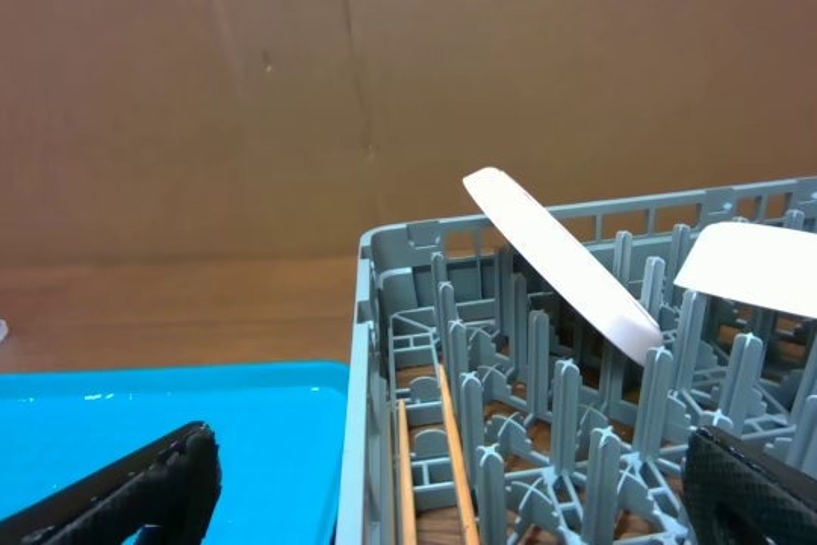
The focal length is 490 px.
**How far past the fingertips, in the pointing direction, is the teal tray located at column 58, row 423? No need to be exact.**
9 inches.

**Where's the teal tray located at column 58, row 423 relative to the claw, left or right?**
Left.

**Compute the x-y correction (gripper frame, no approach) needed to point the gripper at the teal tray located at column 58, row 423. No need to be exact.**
Left 12 inches, down 8 inches.

